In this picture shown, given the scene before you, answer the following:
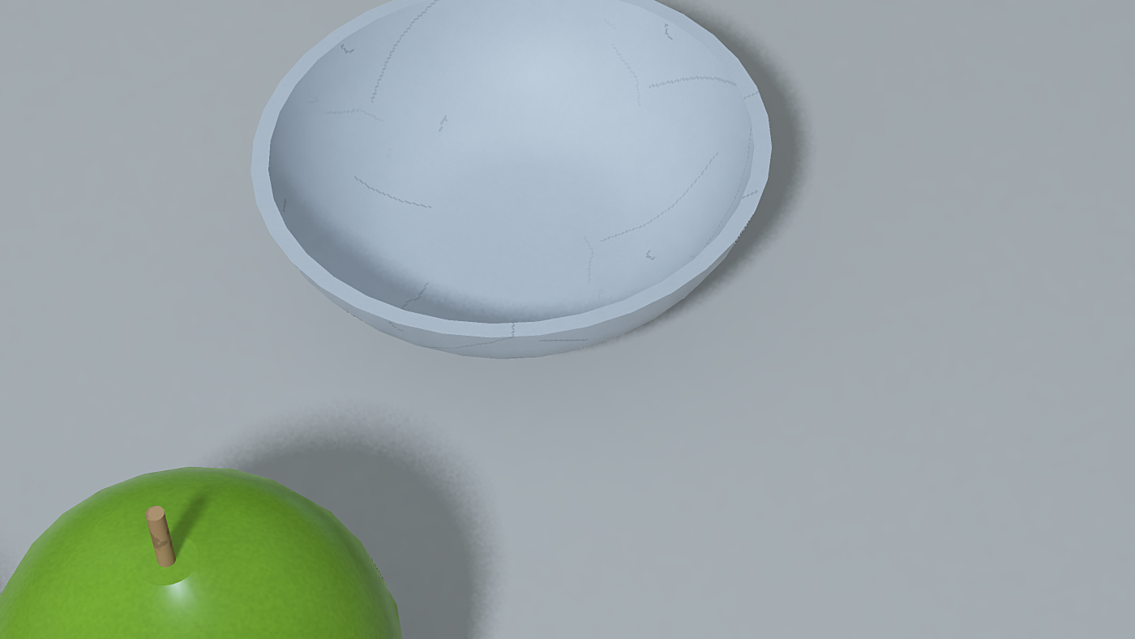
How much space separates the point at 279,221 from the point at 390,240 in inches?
1.24

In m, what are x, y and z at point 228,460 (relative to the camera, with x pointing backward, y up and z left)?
(-0.424, -0.024, 0.057)

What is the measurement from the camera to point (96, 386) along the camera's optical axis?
436mm

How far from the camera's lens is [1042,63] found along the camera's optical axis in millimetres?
483

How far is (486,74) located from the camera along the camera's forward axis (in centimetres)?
46.9

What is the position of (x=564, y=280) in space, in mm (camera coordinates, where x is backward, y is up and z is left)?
(-443, 7, 1)

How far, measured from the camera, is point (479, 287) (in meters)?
0.44

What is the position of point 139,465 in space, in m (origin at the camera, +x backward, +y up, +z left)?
(-0.424, -0.025, 0.072)

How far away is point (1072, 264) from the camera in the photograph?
1.466 ft

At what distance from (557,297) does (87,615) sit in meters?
0.13

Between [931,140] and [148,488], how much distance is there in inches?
7.11

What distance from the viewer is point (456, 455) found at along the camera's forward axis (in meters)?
0.42

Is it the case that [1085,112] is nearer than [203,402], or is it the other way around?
[203,402]

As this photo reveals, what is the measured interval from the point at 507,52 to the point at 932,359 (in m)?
0.10

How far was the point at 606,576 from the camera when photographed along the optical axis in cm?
40.5

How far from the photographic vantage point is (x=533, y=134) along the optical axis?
1.534 ft

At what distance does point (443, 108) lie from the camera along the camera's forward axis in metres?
0.47

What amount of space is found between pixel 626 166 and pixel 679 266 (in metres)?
0.03

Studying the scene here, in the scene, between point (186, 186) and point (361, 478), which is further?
point (186, 186)

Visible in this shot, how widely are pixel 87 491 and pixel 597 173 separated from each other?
4.31 inches
